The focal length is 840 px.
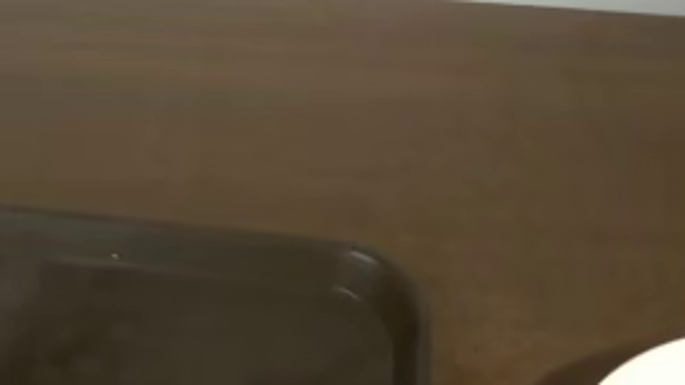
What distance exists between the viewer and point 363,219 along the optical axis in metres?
0.40

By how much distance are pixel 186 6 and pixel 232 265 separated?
29.1 cm

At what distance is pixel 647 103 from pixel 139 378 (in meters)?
0.34

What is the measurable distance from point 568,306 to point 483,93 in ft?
0.59

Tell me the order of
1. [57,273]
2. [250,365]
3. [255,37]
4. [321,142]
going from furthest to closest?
[255,37] → [321,142] → [57,273] → [250,365]

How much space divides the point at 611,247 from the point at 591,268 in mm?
20

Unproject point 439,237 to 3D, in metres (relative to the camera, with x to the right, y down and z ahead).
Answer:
(0.046, 0.020, 0.392)

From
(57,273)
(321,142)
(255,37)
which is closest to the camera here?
(57,273)

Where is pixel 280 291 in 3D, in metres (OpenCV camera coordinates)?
(-0.025, 0.040, 0.358)

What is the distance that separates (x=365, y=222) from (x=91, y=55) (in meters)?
0.23

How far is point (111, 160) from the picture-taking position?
0.44m

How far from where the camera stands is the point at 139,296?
353 mm

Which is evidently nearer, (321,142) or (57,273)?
(57,273)

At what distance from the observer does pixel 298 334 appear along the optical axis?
33.8 cm

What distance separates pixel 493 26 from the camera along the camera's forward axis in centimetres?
58.5

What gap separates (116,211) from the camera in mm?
402

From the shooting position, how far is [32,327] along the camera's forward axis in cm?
33.9

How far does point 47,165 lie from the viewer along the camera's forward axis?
43.0 cm

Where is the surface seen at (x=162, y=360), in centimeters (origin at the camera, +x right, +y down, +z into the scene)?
(-6.7, 6.2, 32.7)

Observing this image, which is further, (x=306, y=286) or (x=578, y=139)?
(x=578, y=139)

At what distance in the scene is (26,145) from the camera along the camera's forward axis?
444 millimetres

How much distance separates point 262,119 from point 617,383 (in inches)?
9.99

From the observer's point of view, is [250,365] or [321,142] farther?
[321,142]
